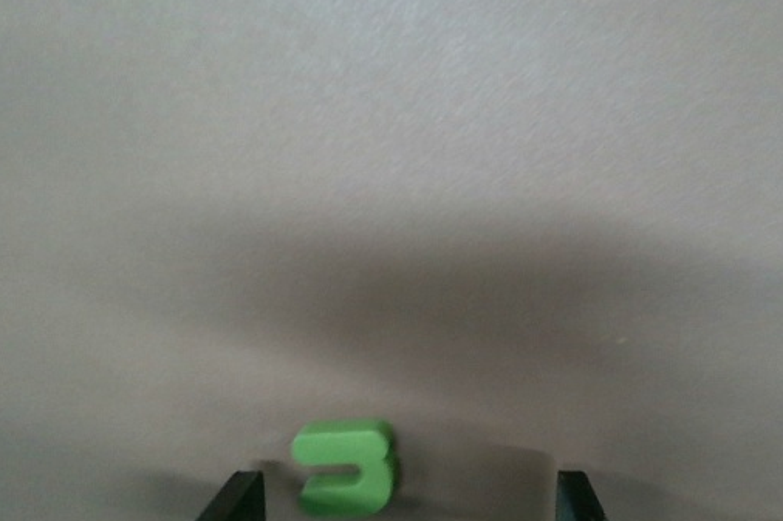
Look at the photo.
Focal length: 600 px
**What is the current distance between the fingertips and the olive-green arch letter at (379, 473) (cm)? Reply in plain English.**
The separation between the fingertips and the olive-green arch letter at (379, 473) measures 1.8 cm.

